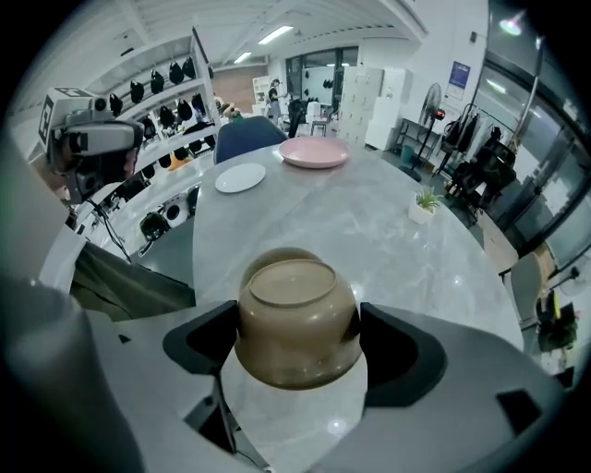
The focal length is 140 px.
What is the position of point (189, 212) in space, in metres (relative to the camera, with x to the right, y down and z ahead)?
(-1.179, -0.261, 1.307)

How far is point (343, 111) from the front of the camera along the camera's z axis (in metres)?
2.475

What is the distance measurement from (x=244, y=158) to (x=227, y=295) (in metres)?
0.494

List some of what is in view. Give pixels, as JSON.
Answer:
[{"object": "brown bowl", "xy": [295, 323]}]

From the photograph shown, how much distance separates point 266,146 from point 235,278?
74.5cm

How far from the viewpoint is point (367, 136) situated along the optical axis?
2.380 meters

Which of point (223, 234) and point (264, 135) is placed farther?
point (264, 135)

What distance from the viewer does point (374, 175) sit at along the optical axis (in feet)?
1.277

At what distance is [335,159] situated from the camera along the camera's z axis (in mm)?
415

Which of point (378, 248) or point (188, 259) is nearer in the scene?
point (378, 248)

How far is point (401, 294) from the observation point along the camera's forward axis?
0.628ft

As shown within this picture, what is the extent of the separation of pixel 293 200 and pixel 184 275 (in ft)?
4.044

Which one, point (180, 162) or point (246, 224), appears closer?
point (246, 224)

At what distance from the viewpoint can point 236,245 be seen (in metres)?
0.257

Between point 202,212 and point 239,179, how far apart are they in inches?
5.76

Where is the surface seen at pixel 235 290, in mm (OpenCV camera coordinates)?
(-100, 89, 207)

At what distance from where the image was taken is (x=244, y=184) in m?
0.366

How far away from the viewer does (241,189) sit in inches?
13.67
